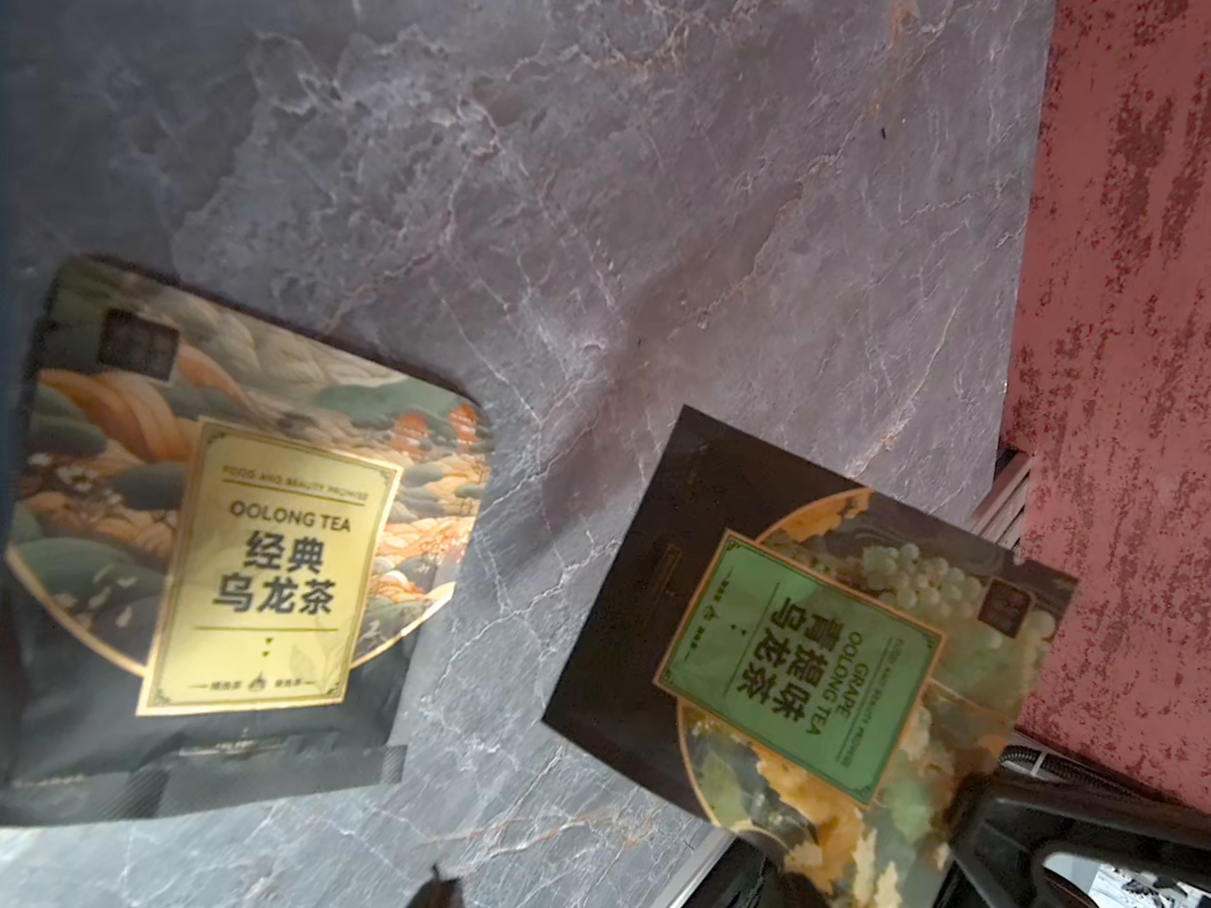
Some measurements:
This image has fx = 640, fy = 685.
Would you mind estimating how wide the green-labelled tea bag near x=804, y=652 is? In cm, please.
roughly 8.6 cm
What's your best estimate of how long the yellow label near x=227, y=574 is? In cm, please.
roughly 5.1 cm
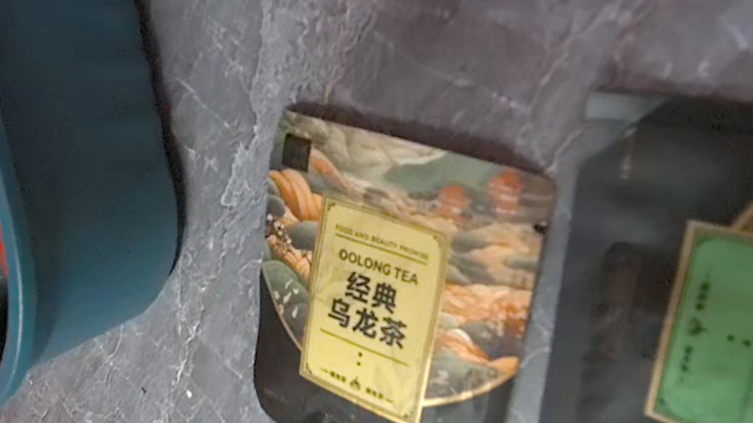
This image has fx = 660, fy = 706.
Would you mind estimating how wide the yellow-label sachet near x=397, y=305 is? In cm, please.
roughly 3.6 cm
